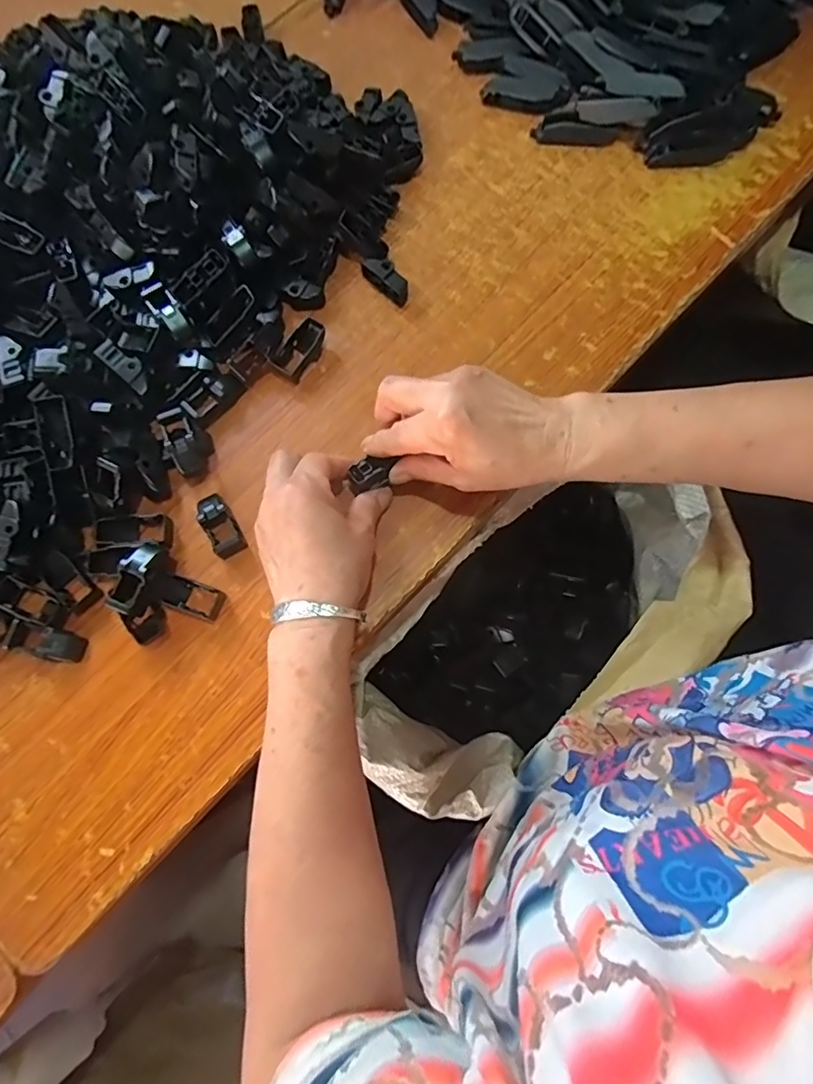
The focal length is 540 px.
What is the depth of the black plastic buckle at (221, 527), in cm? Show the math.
Endpoints: (204, 497), (234, 554)
Actual size ~ 4.9 cm
Size in pixels = sqrt((234 - 204)**2 + (554 - 497)**2) = 64 px
Depth = focal length * actual size / size in pixels = 540 * 4.9 / 64 = 41.3 cm
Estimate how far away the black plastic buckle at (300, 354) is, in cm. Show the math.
Endpoints: (323, 325), (279, 375)
Actual size ~ 5.4 cm
Size in pixels = sqrt((323 - 279)**2 + (375 - 325)**2) = 67 px
Depth = focal length * actual size / size in pixels = 540 * 5.4 / 67 = 43.5 cm
